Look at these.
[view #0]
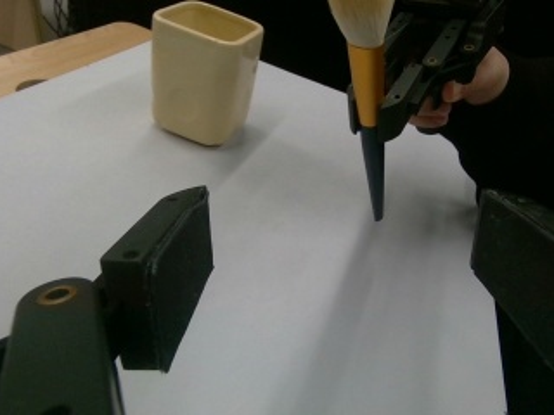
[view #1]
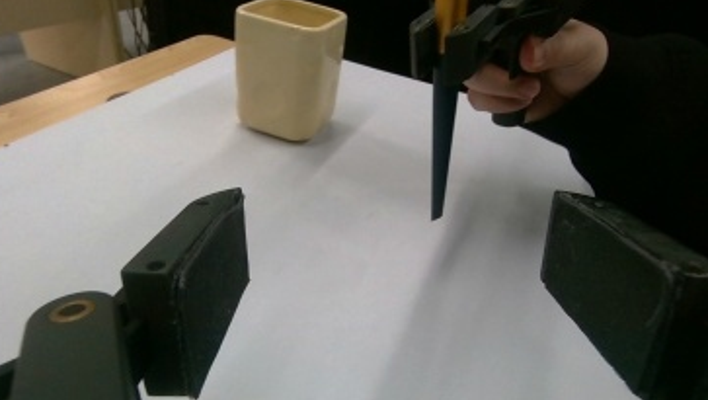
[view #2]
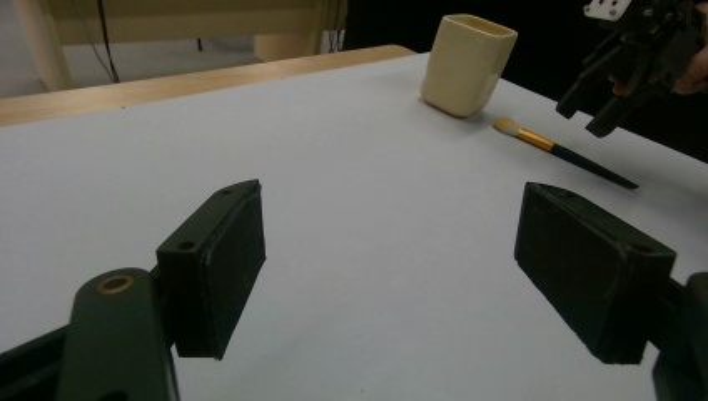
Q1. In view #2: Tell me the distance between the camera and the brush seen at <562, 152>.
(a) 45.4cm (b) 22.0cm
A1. (a) 45.4cm

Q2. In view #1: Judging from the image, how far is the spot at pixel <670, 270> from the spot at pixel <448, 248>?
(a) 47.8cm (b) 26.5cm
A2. (b) 26.5cm

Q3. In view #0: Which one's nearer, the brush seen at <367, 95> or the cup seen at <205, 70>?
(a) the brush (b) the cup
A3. (a) the brush

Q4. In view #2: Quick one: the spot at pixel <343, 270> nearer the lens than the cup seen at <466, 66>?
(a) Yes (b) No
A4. (a) Yes

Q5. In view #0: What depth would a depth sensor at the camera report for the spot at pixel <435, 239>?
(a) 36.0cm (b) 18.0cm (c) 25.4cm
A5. (a) 36.0cm

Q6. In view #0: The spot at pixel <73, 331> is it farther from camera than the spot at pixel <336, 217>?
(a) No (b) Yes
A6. (a) No

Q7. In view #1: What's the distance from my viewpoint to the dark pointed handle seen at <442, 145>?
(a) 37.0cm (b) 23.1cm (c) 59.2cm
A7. (b) 23.1cm

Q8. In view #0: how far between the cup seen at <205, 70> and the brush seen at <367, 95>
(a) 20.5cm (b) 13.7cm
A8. (a) 20.5cm

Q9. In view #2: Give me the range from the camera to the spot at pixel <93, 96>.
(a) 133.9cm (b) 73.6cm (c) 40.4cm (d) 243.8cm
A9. (c) 40.4cm

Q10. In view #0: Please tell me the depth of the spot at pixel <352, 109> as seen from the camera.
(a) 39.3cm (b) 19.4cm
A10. (b) 19.4cm

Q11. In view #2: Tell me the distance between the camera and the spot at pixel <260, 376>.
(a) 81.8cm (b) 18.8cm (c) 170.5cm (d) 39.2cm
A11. (b) 18.8cm

